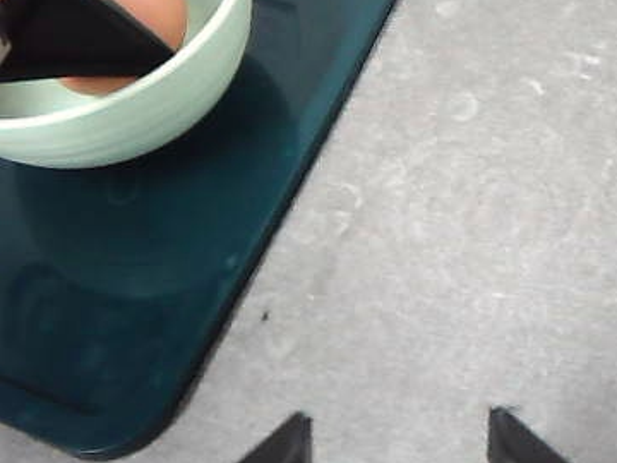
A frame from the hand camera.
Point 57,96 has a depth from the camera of 32.7 cm.
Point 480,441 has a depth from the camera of 24.2 cm.
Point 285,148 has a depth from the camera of 30.7 cm.
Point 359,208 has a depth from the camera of 29.3 cm.
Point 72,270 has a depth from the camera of 29.4 cm.
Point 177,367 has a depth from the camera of 26.3 cm.
